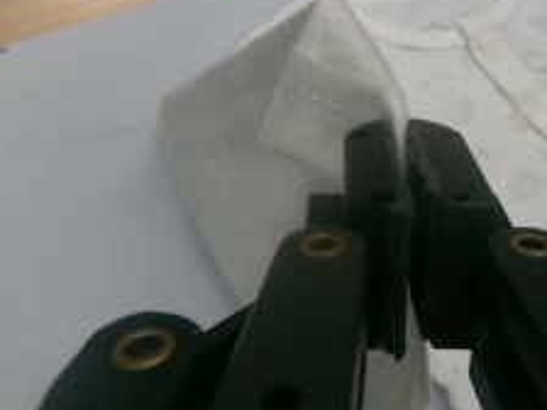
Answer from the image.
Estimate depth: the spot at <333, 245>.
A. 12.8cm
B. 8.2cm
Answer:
B.
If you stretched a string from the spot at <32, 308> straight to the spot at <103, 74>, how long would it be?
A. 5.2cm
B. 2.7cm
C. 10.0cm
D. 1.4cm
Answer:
C.
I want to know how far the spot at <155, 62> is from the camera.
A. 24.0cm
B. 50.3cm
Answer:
A.
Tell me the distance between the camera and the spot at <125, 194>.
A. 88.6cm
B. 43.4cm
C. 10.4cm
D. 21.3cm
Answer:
D.
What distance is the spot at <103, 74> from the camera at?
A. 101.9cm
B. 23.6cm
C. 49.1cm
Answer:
B.
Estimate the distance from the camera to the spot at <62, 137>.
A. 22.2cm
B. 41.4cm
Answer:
A.
